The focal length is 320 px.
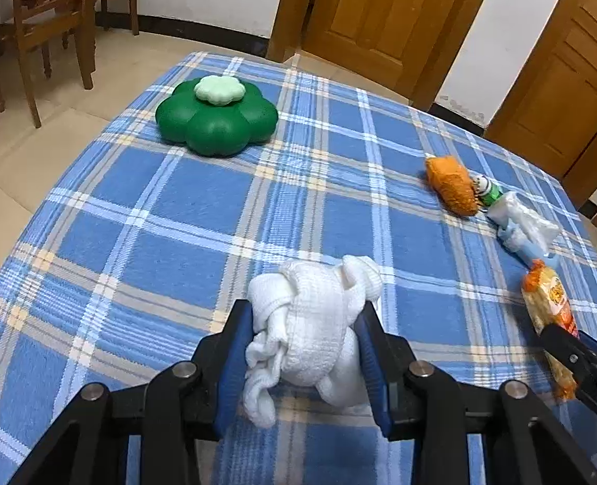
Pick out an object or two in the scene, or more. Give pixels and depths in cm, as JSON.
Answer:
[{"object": "crumpled white cloth wad", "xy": [312, 331], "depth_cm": 10.1}, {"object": "green flower-shaped container", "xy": [215, 122], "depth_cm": 20.5}, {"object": "packet", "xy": [549, 299], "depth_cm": 16.3}, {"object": "blue plaid tablecloth", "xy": [156, 206], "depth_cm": 18.2}]

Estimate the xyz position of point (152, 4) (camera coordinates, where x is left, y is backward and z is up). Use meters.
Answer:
(0.975, -1.504, 1.535)

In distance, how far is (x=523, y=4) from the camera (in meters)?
0.935

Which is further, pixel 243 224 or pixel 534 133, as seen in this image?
pixel 534 133

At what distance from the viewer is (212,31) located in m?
1.597

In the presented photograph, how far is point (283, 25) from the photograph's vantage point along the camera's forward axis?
1.481 metres

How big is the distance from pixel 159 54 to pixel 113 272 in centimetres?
185.2

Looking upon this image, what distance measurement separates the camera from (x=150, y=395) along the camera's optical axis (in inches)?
2.55

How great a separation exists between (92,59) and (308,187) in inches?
65.32

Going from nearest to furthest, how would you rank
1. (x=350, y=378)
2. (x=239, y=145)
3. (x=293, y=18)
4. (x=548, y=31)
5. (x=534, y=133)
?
(x=350, y=378), (x=239, y=145), (x=548, y=31), (x=293, y=18), (x=534, y=133)

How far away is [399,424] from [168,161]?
208 millimetres

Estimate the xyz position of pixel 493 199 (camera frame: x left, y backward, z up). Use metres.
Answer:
(-0.180, -0.255, 0.038)

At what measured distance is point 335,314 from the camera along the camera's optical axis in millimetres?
103

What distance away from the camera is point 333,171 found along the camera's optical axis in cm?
24.0

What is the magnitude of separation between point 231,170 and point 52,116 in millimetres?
1396

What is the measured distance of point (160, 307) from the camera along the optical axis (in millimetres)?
147

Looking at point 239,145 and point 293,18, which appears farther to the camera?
point 293,18

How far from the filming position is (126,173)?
0.192 m
